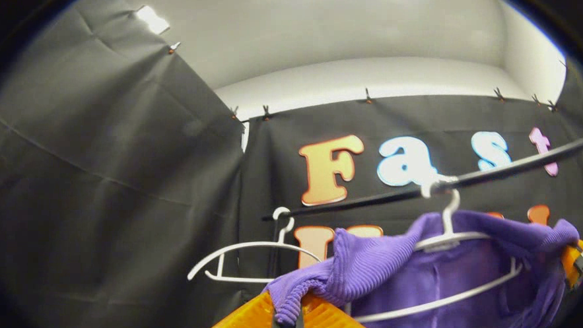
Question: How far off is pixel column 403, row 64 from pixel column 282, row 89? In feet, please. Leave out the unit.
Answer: 3.2

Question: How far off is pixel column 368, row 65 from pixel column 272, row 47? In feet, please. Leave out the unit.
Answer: 2.6

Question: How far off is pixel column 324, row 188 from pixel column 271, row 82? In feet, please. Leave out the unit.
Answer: 4.3

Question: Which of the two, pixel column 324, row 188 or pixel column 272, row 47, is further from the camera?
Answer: pixel column 272, row 47

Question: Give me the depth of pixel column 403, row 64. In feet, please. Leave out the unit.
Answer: 4.2

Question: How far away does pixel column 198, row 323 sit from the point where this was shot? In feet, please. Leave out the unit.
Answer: 1.4

